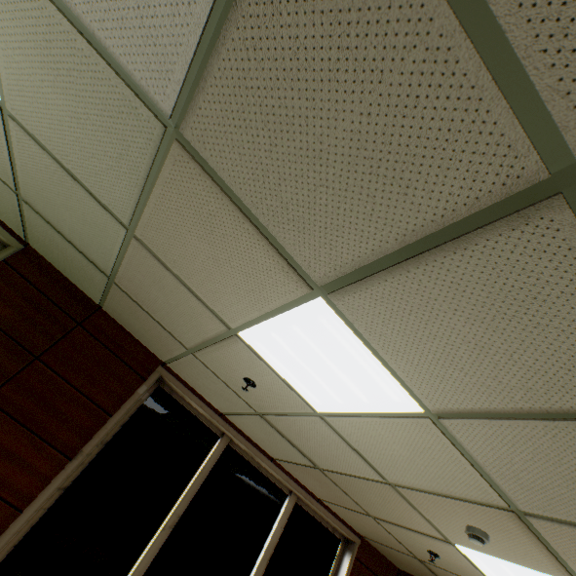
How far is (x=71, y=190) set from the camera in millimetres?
2177

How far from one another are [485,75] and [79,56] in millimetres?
1581

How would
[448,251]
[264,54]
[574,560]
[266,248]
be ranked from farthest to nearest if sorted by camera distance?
[574,560] → [266,248] → [448,251] → [264,54]

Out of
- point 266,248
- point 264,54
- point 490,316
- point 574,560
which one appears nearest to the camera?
point 264,54

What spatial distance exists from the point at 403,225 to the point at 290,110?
1.82ft

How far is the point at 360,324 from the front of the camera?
5.21 feet

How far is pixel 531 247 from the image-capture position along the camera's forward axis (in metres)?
0.97

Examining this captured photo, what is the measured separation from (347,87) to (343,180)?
0.94 feet

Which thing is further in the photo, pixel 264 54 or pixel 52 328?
pixel 52 328

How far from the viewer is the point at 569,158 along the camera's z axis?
2.66 ft

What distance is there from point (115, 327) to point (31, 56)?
9.23 feet

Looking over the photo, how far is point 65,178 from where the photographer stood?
83.2 inches

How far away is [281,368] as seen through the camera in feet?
7.74

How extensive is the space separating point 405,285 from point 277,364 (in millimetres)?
1327

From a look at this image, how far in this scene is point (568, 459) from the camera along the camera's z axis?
1.47 m

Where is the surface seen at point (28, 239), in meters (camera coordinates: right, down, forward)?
(-2.81, -0.52, 3.38)

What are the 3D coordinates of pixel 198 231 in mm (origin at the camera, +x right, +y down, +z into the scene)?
(-503, -313, 1760)

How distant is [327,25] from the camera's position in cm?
87

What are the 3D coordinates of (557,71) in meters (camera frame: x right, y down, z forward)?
(0.60, -0.48, 0.72)

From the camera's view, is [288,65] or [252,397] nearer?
[288,65]

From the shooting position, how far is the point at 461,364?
142cm

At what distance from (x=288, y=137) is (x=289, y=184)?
0.18 metres

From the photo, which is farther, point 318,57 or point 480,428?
point 480,428
